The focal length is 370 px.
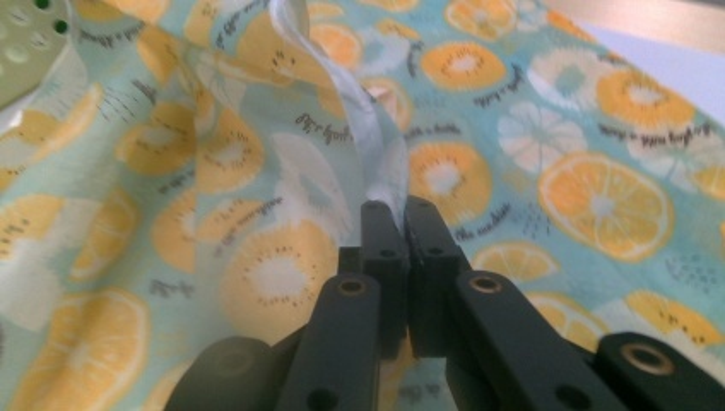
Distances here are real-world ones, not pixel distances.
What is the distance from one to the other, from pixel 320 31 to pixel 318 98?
0.07 m

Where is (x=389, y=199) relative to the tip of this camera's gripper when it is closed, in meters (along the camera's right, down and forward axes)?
(-0.001, -0.008, -0.008)

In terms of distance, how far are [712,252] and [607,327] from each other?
42 mm

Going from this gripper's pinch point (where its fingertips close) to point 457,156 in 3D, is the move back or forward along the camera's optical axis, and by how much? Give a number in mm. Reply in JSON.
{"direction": "forward", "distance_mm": 31}

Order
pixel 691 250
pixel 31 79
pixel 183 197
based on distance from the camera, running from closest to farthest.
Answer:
pixel 691 250 < pixel 183 197 < pixel 31 79

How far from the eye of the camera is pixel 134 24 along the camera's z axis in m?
0.17

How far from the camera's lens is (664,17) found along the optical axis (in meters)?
0.27

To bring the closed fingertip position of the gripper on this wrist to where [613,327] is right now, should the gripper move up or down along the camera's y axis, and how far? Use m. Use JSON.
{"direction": "down", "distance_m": 0.026}

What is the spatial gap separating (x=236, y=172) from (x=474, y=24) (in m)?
0.14

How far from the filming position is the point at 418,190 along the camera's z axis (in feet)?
0.44

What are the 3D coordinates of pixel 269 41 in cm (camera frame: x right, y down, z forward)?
(-3.6, -6.4, 14.5)

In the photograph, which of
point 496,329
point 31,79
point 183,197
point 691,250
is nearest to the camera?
point 496,329

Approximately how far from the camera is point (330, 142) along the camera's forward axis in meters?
0.14

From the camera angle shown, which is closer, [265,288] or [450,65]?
[265,288]

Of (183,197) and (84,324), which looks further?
(183,197)

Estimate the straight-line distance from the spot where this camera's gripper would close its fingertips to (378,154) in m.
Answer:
0.02

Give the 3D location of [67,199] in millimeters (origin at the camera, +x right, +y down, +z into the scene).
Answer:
(-105, -2, 131)

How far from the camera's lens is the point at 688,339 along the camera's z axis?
0.10 meters

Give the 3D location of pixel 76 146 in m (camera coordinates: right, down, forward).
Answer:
(-0.114, -0.023, 0.148)

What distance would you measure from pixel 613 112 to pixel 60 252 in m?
0.21

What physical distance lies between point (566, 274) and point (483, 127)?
67mm

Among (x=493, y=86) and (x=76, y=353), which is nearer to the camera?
(x=76, y=353)

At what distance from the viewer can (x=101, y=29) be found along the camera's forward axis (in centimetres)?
17.4

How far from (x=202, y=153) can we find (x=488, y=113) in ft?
0.41

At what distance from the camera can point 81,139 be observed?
15.0 cm

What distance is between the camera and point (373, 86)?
17.5 cm

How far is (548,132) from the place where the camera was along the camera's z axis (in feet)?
0.48
